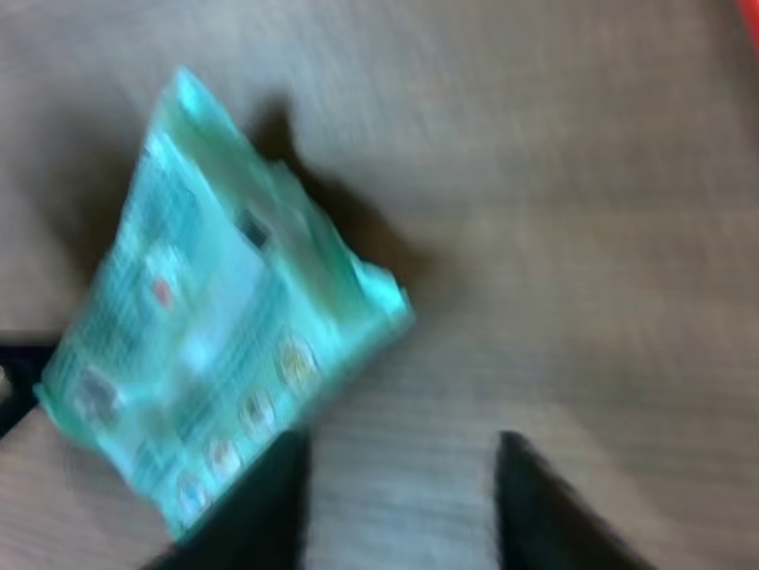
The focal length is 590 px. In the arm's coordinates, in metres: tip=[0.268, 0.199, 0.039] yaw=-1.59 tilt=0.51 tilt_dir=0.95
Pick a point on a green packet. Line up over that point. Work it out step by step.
Green packet: pixel (237, 314)
Going straight down, the gripper lands at: (491, 359)
Offset right in the image: about -0.055 m
Offset up in the image: about 0.010 m
Image right, in the arm's axes = (cos(yaw), sin(yaw)) = (cos(-1.59), sin(-1.59)) = (-0.019, -1.000)
Image up, in the arm's axes = (-sin(yaw), cos(yaw)) = (1.000, -0.019)
Move = offset right * image right + offset up * image up = -0.055 * (-0.019, -1.000) + 0.010 * (1.000, -0.019) = (0.011, 0.055) m
Goal = tip + move = (0.268, 0.199) + (0.011, 0.055) = (0.279, 0.254) m
Distance to move = sqrt(0.011^2 + 0.055^2) = 0.056 m
Lined up to begin with (within 0.02 m)? 0.056 >= 0.02, so no
